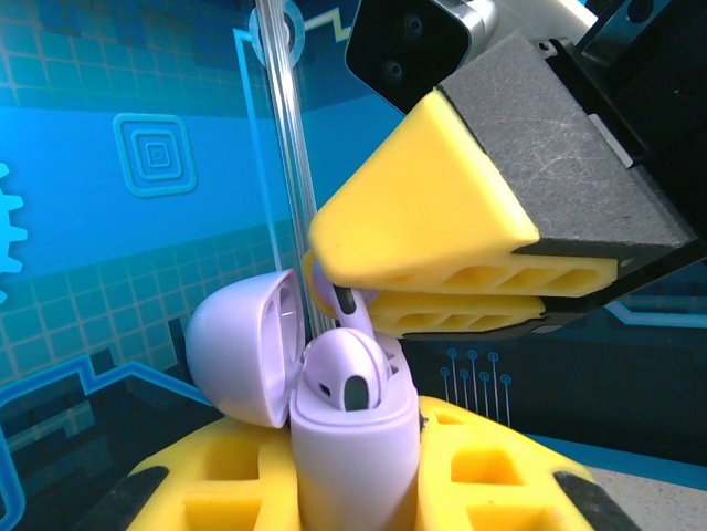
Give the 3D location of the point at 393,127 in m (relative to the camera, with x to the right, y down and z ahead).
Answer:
(0.069, -0.233, 0.732)

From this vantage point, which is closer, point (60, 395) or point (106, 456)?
point (60, 395)

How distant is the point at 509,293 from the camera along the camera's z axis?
0.093 metres

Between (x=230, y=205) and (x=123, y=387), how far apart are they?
12.80 inches

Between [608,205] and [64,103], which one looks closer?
[608,205]

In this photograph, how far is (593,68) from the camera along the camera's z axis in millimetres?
108

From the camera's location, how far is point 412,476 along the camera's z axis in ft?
0.203

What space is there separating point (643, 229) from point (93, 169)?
24.46 inches

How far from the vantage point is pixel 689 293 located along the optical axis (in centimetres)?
56.3

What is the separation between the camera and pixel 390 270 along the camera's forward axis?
3.10 inches

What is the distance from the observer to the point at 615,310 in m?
0.615

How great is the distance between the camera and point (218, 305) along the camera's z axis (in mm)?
68

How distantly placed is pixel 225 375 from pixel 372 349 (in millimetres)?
22

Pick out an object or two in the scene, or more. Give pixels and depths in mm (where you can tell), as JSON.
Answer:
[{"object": "lilac charging case", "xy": [356, 444], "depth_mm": 58}, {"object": "clear corner post", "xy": [292, 142]}]

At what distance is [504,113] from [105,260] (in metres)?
0.595

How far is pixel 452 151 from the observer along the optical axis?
0.076m

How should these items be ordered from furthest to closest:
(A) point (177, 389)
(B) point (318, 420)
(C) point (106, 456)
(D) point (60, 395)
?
1. (A) point (177, 389)
2. (C) point (106, 456)
3. (D) point (60, 395)
4. (B) point (318, 420)

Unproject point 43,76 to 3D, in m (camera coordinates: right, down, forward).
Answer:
(-0.368, -0.223, 0.505)
